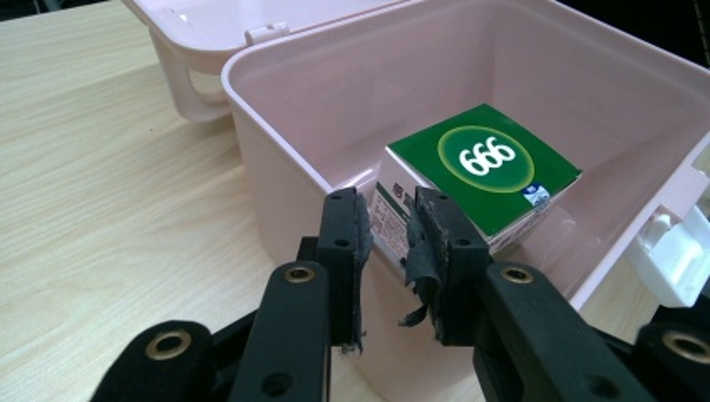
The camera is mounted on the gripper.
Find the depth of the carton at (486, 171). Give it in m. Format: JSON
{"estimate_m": 0.194}

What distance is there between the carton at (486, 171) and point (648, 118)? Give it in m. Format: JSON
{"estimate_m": 0.115}

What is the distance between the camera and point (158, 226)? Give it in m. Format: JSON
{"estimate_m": 0.244}

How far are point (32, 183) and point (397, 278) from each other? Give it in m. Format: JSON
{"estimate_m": 0.292}

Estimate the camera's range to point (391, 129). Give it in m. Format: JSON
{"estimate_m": 0.275}

